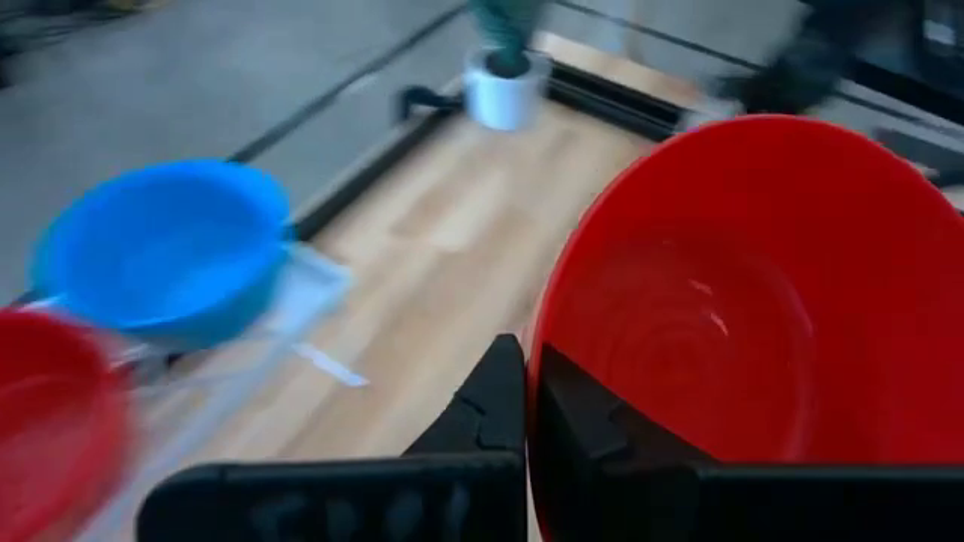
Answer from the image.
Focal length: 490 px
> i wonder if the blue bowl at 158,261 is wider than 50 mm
Yes.
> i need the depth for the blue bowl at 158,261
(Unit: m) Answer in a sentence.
The z-distance from the camera to the blue bowl at 158,261 is 0.300 m.
